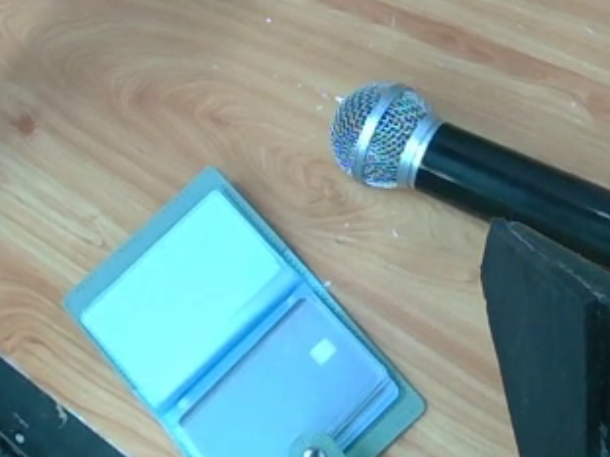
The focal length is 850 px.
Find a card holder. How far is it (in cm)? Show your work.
Pixel: (281, 401)
Opposite edges: (170, 434), (330, 296)
Size in pixels = √((330 − 170)² + (434 − 296)²) = 211 px
Real size ≈ 10.1 cm
Depth = focal length × real size / size in pixels = 850 × 10.1 / 211 = 40.7 cm
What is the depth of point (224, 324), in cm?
41.0
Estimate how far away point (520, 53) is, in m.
0.43
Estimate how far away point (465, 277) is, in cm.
39.3
